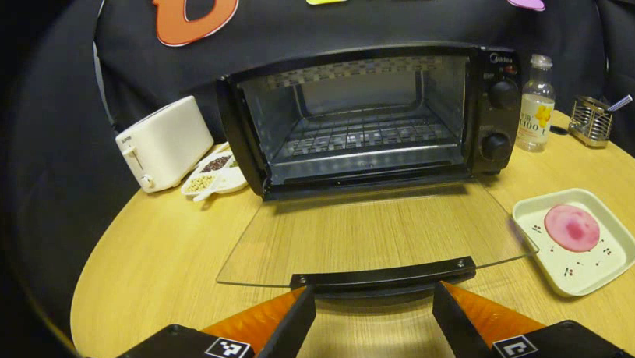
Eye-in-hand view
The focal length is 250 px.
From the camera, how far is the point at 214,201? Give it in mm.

375 mm

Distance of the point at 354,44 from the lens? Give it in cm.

50 cm

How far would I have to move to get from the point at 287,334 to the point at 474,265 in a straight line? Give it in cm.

14 cm

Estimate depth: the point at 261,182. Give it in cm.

31 cm

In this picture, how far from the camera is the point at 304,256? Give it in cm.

25 cm

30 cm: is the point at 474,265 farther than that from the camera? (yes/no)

No

